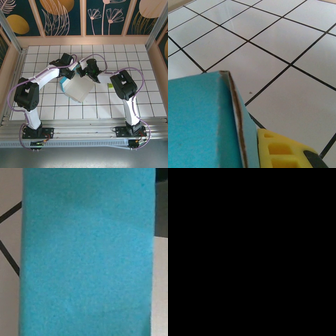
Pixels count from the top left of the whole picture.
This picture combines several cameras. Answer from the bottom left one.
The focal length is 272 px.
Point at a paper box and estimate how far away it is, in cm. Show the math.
Location: (89, 271)
Edges: (21, 263), (152, 266)
Apparent size = sqrt((152 - 21)^2 + (266 - 263)^2) = 131 px
True size: about 2.6 cm
Distance from the camera = focal length * true size / apparent size = 272 * 2.6 / 131 = 5.4 cm
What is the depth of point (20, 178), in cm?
18.7
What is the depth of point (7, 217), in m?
0.187
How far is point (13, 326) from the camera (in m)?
0.186
